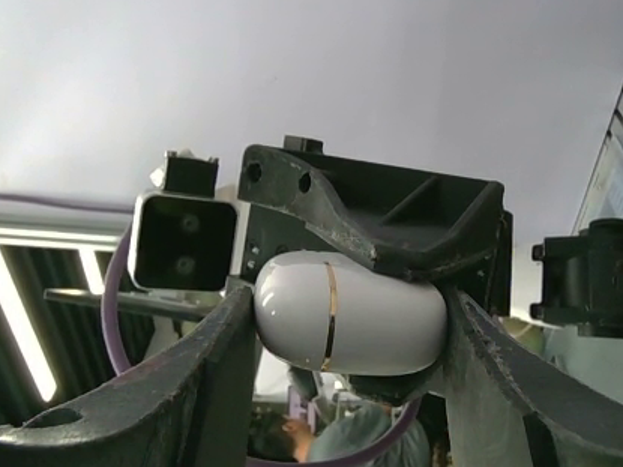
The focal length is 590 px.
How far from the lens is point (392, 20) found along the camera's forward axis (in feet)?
2.101

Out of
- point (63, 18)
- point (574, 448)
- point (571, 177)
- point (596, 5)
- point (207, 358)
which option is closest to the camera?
point (574, 448)

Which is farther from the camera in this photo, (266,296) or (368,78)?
(368,78)

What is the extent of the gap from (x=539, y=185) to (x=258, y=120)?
0.376 meters

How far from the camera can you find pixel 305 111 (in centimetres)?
72.6

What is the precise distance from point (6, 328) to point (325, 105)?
2743 millimetres

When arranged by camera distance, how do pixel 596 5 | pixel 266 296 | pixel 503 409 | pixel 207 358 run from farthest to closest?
pixel 596 5
pixel 266 296
pixel 207 358
pixel 503 409

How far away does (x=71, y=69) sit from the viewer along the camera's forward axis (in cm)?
72.5

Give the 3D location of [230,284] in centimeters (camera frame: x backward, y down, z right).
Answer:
(-24.0, 2.0, -3.2)

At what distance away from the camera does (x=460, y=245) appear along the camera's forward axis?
0.154m

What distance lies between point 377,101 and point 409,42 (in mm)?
82

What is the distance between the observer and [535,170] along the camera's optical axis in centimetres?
74.2

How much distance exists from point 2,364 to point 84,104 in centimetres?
275.8

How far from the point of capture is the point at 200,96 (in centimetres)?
73.0

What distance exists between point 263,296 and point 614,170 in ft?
2.187

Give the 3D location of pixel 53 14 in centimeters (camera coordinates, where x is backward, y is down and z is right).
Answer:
(-68.3, -24.7, -28.9)

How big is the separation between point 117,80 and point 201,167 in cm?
51.7

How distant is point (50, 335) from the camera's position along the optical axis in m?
3.181

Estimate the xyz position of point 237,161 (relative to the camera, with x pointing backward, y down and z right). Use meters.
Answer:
(-0.786, -0.095, -0.095)

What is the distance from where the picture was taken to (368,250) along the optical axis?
0.137 meters

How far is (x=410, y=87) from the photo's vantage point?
0.691m

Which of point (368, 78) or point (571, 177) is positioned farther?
point (571, 177)

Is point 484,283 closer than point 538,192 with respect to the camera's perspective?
Yes
